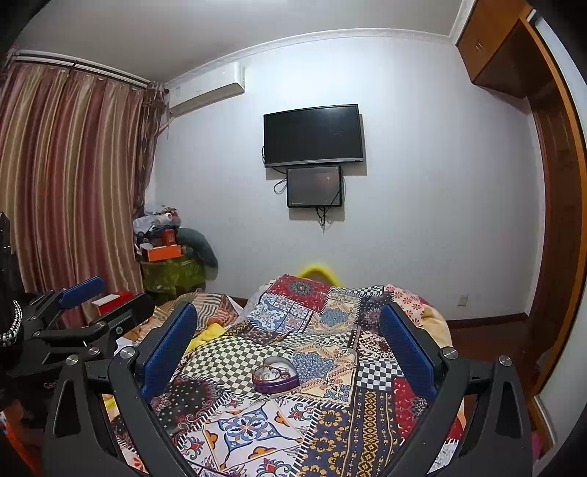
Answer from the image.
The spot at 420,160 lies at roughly 1.335 m from the camera.
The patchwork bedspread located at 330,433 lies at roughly 0.267 m from the camera.
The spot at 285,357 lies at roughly 0.523 m from the camera.
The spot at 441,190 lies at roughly 1.319 m from the camera.
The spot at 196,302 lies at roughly 1.269 m from the camera.
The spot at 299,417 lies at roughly 0.315 m from the camera.
